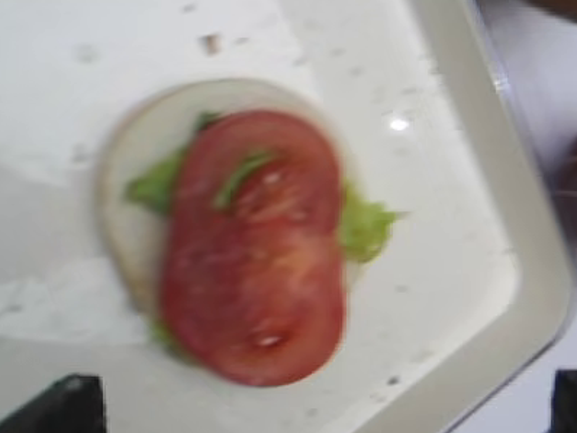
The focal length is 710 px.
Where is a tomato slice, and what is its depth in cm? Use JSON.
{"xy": [251, 296], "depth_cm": 22.5}
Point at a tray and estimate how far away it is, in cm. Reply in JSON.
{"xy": [6, 57], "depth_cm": 20.9}
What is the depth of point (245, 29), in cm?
24.1
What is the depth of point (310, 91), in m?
0.26
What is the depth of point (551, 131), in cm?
31.4
